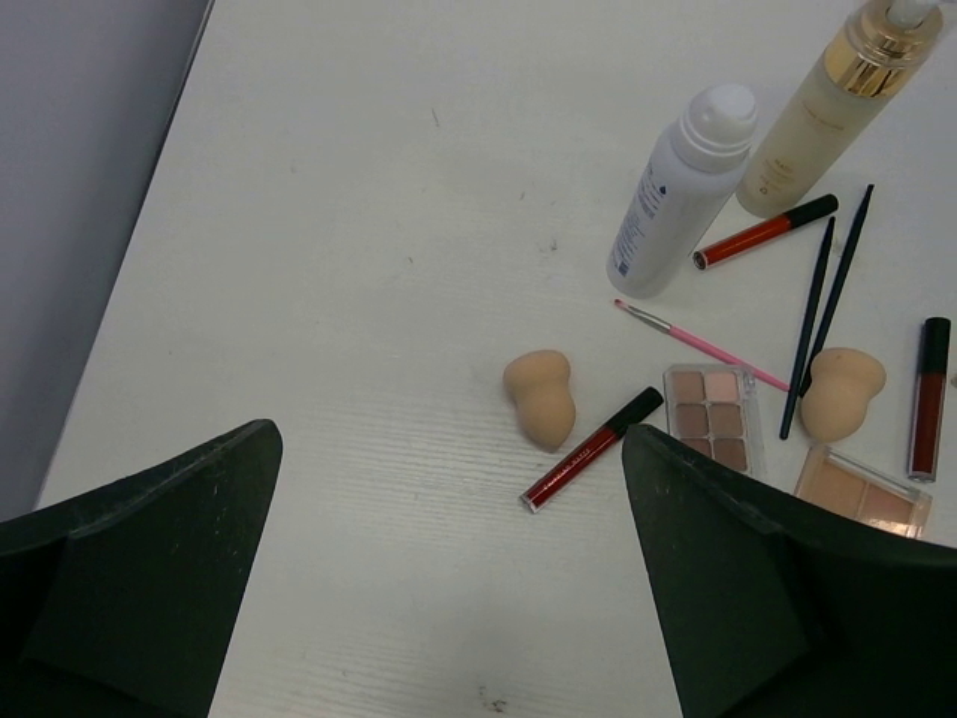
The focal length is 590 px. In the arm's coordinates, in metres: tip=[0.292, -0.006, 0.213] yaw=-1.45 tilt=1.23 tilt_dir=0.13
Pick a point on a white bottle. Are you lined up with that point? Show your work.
White bottle: at (696, 165)
Going straight down, the gripper lands at: (463, 515)
Error right in the image ≈ 0.102 m
Error up in the image ≈ 0.137 m
Image right, in the arm's axes = (cos(yaw), sin(yaw)) = (cos(-1.45), sin(-1.45)) = (0.121, -0.993)
Image up, in the arm's axes = (-sin(yaw), cos(yaw)) = (0.993, 0.121)
Move = error right × image right + error up × image up = 0.102 × (0.121, -0.993) + 0.137 × (0.993, 0.121) = (0.148, -0.085) m
Goal = tip + move = (0.292, -0.006) + (0.148, -0.085) = (0.440, -0.091) m
Length of the move = √(0.148² + (-0.085)²) = 0.171 m
Lined up (within 0.02 m)? 0.171 ≥ 0.02, so no
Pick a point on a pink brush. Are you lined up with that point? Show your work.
Pink brush: at (636, 313)
Going straight down, the gripper lands at: (463, 515)
Error right in the image ≈ 0.108 m
Error up in the image ≈ 0.126 m
Image right, in the arm's axes = (cos(yaw), sin(yaw)) = (cos(-1.45), sin(-1.45)) = (0.121, -0.993)
Image up, in the arm's axes = (-sin(yaw), cos(yaw)) = (0.993, 0.121)
Move = error right × image right + error up × image up = 0.108 × (0.121, -0.993) + 0.126 × (0.993, 0.121) = (0.138, -0.092) m
Goal = tip + move = (0.292, -0.006) + (0.138, -0.092) = (0.430, -0.098) m
Length of the move = √(0.138² + (-0.092)²) = 0.166 m
Lined up (within 0.02 m)? 0.166 ≥ 0.02, so no
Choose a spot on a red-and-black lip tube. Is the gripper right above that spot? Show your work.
Red-and-black lip tube: at (826, 205)
Going straight down, the gripper lands at: (463, 515)
Error right in the image ≈ 0.238 m
Error up in the image ≈ 0.199 m
Image right, in the arm's axes = (cos(yaw), sin(yaw)) = (cos(-1.45), sin(-1.45)) = (0.121, -0.993)
Image up, in the arm's axes = (-sin(yaw), cos(yaw)) = (0.993, 0.121)
Move = error right × image right + error up × image up = 0.238 × (0.121, -0.993) + 0.199 × (0.993, 0.121) = (0.226, -0.212) m
Goal = tip + move = (0.292, -0.006) + (0.226, -0.212) = (0.518, -0.218) m
Length of the move = √(0.226² + (-0.212)²) = 0.310 m
Lined up (within 0.02 m)? 0.310 ≥ 0.02, so no
